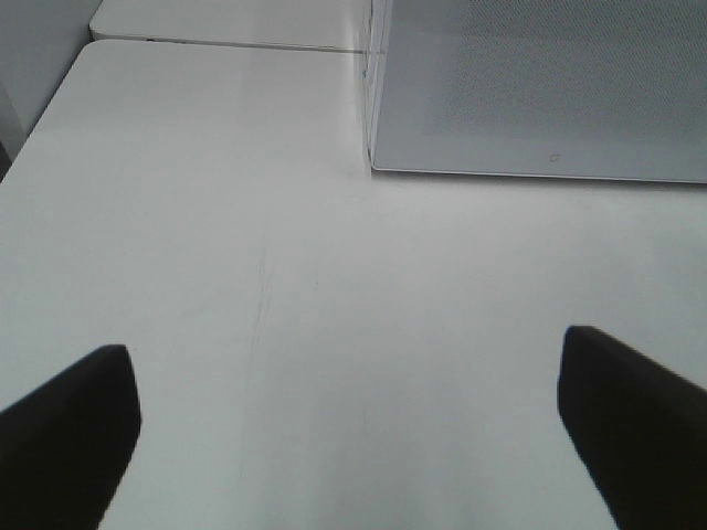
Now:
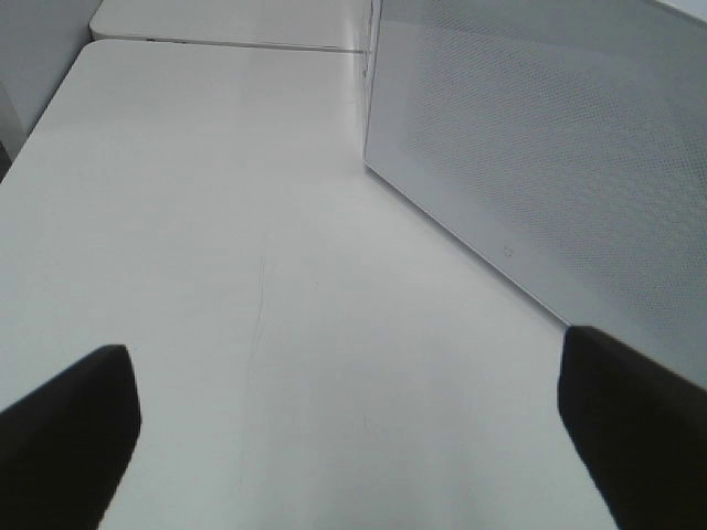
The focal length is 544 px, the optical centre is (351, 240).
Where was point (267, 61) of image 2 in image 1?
[267, 61]
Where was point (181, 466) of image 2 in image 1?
[183, 466]
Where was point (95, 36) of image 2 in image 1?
[95, 36]
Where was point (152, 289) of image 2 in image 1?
[153, 290]
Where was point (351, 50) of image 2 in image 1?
[351, 50]
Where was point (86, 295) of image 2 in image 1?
[87, 295]
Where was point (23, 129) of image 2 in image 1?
[23, 129]
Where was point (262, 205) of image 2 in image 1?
[262, 205]
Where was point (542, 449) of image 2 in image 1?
[543, 448]
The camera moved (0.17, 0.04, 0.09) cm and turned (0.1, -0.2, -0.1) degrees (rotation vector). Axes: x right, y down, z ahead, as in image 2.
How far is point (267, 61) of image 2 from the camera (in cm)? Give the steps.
In image 1: (267, 61)
Lens distortion: small
Without the rotation = (267, 61) rotated by (-0.1, 0.2, 0.1) degrees = (269, 62)
Disparity in x = 269 - 267 = 2 px, too small to triangulate
Depth by eye: about 66.8 cm
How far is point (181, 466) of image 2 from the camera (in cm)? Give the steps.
In image 1: (183, 466)
Lens distortion: small
Without the rotation = (183, 466) rotated by (-0.1, 0.2, 0.1) degrees = (185, 467)
Disparity in x = 185 - 181 = 4 px, too small to triangulate
Depth by eye: about 33.8 cm
